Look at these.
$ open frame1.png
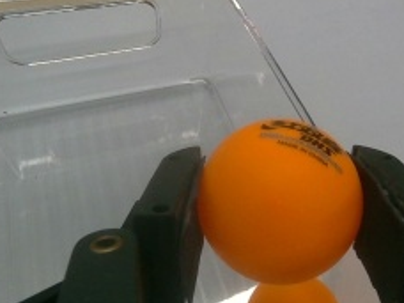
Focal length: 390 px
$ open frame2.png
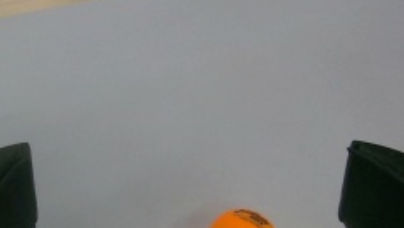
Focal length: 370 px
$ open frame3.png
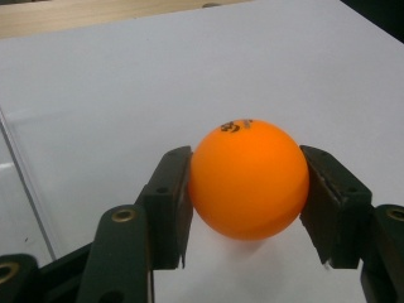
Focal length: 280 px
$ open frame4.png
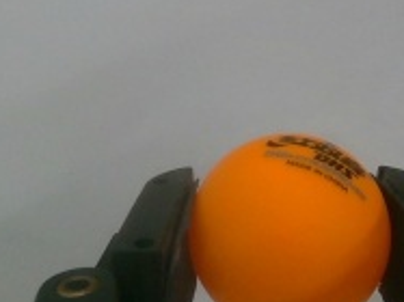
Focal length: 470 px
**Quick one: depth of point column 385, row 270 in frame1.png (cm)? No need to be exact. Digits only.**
7

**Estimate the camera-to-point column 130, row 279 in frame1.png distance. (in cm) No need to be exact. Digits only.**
6

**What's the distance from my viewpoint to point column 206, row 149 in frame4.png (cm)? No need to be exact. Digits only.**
21

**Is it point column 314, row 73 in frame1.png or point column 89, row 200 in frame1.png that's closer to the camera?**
point column 89, row 200 in frame1.png

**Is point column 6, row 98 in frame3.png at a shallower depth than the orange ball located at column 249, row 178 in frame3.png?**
no

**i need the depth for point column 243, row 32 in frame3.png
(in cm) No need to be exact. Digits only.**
38

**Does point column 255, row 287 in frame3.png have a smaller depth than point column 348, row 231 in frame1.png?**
no

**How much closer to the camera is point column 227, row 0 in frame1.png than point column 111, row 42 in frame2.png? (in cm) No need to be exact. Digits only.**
12

